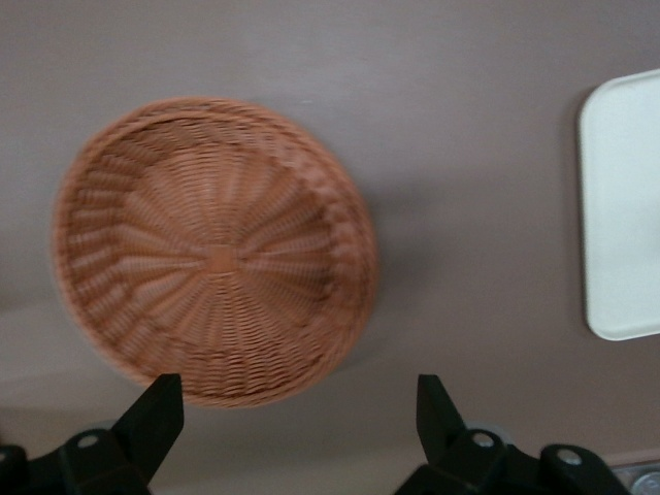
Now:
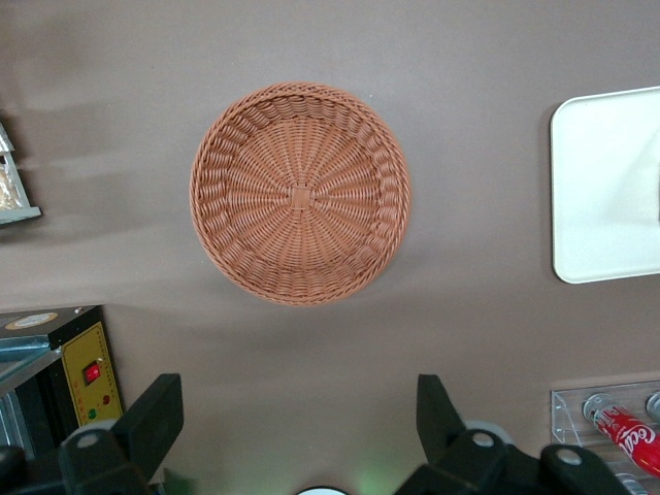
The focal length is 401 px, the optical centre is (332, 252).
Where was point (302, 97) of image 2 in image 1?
[196, 119]
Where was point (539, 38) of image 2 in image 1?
out of view
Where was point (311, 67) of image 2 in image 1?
[215, 67]
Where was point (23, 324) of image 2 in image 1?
out of view
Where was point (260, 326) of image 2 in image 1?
[196, 420]
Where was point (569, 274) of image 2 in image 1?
[609, 327]
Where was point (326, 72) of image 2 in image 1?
[237, 73]
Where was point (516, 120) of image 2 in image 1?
[526, 119]
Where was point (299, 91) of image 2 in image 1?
[188, 111]
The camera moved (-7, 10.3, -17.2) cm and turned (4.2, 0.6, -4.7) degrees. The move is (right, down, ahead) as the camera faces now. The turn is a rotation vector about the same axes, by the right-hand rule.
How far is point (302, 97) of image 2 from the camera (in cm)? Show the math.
In image 1: (196, 119)
Lens distortion: small
With the camera's turn undone = (196, 119) rotated by (-4.2, -0.6, 4.7) degrees = (204, 140)
Parallax in x = 204 - 302 = -98 px
Pixels from centre = 204 - 332 = -128 px
Depth = (focal length × move right - pixels from centre × move ahead) / parallax = (401 × (-7) - (-128) × (-17.2)) / (-98) = (-2807 - 2201.6) / (-98) = -5008.6 / (-98) = 51.1 cm
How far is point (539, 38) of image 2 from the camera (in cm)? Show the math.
In image 1: out of view, so can't triangulate
Depth by eye ≈ 53.4 cm
